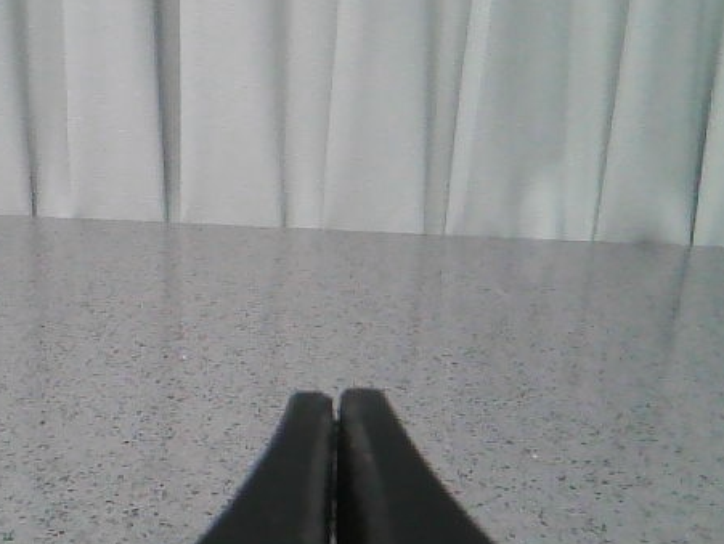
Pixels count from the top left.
Estimate the distance between the camera and the surface at x=426, y=196.
Answer:
771 mm
how far past the surface at x=182, y=434 is the surface at x=620, y=153, depth-wise
Answer:
373 mm
what depth is the surface at x=546, y=382 at
Answer:
471 mm
Distance between the surface at x=620, y=153 and the surface at x=426, y=196 please
Answer:
181 mm
I want the one farther from the camera, the surface at x=0, y=371 or the surface at x=321, y=18.
Answer:
The surface at x=321, y=18
How far away does the surface at x=42, y=185 sit from the point where this was shot?
Answer:
748 mm
What's the length of the vector from the surface at x=321, y=18 to the surface at x=182, y=434?
Answer:
458 mm
